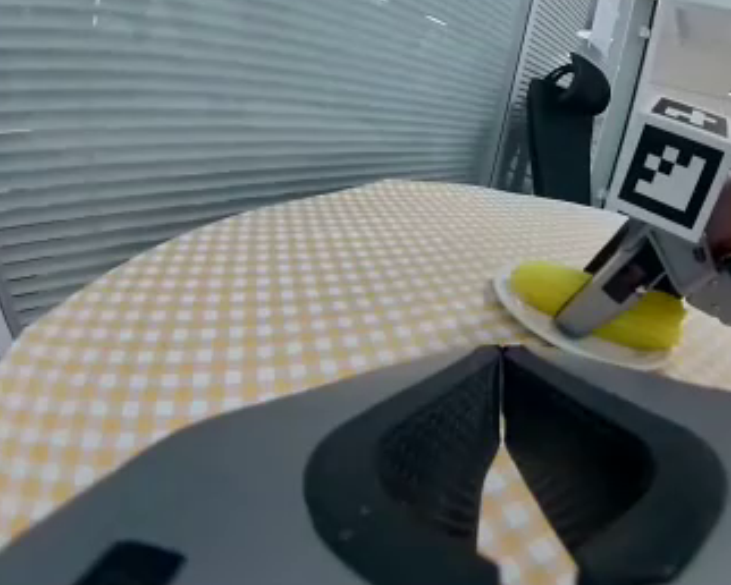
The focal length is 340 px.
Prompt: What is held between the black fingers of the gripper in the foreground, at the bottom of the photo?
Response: Nothing, it's empty

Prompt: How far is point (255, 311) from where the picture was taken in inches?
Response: 11.2 inches

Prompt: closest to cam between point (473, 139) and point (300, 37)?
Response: Point (300, 37)

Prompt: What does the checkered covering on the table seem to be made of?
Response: It seems to be made of fabric or a cloth-like plastic.

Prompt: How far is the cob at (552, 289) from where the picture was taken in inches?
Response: 10.7 inches

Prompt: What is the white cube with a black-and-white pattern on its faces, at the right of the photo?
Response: It is a cube of fiducial markers, used for tracking position.

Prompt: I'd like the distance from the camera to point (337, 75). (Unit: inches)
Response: 19.5 inches

